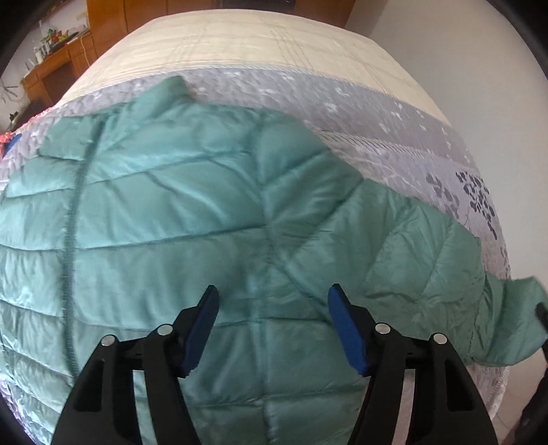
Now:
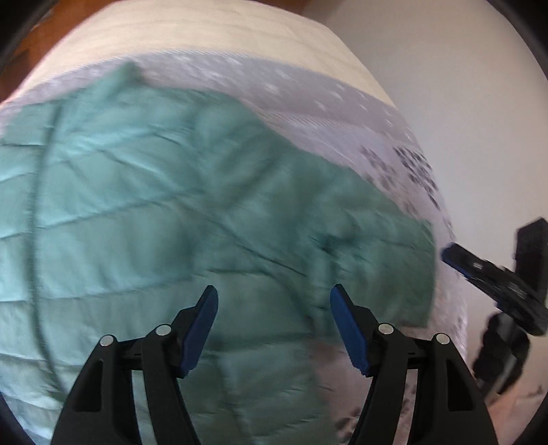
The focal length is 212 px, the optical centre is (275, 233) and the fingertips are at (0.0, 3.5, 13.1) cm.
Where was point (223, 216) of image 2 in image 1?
[282, 257]
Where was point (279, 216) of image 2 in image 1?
[344, 258]
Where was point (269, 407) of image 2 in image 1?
out of view
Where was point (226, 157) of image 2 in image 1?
[286, 187]
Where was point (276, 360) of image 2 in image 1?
[324, 415]
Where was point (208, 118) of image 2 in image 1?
[265, 141]
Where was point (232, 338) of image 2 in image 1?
[280, 389]
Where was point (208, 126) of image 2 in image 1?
[265, 150]
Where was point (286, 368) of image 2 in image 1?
[332, 420]
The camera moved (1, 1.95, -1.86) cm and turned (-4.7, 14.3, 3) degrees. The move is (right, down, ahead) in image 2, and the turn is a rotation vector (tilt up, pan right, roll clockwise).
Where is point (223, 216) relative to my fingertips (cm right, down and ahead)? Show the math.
Match in image 1: (282, 257)
Lens distortion: small
With the camera's turn undone = (282, 257) rotated by (4.7, -14.3, -3) degrees = (229, 241)
Disparity in y = 241 - 216 = 25 px
Pixels from centre = 241 - 233 = 8 px
Depth = (focal length * move down - pixels from centre * move ahead) / disparity = (212 * 1.95 - 8 * (-1.86)) / 25 = (413.4 - (-14.88)) / 25 = 428.28 / 25 = 17.1 cm
Right of the camera = (x - centre x) * depth / focal length = (223 - 275) * 17.1 / 212 = -4.2 cm
Down from the camera = (y - centre y) * depth / focal length = (216 - 233) * 17.1 / 212 = -1.4 cm
Offset = (right, down, depth) - fingertips = (-4.2, -1.4, 17.1) - (0.0, 3.5, 13.1) = (-4.2, -4.9, 4.0) cm
Is that point where the fingertips would close? no
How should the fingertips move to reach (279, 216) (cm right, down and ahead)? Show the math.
Match in image 1: (344, 258)
Lens distortion: small
With the camera's turn undone = (344, 258) rotated by (4.7, -14.3, -3) degrees = (289, 238)
Disparity in y = 238 - 216 = 22 px
Pixels from centre = 238 - 233 = 5 px
Depth = (focal length * move down - pixels from centre * move ahead) / disparity = (212 * 1.95 - 5 * (-1.86)) / 22 = (413.4 - (-9.3)) / 22 = 422.7 / 22 = 19.2 cm
Right of the camera = (x - centre x) * depth / focal length = (279 - 275) * 19.2 / 212 = 0.4 cm
Down from the camera = (y - centre y) * depth / focal length = (216 - 233) * 19.2 / 212 = -1.5 cm
Offset = (right, down, depth) - fingertips = (0.4, -1.5, 19.2) - (0.0, 3.5, 13.1) = (0.4, -5.0, 6.1) cm
Is that point where the fingertips would close? no
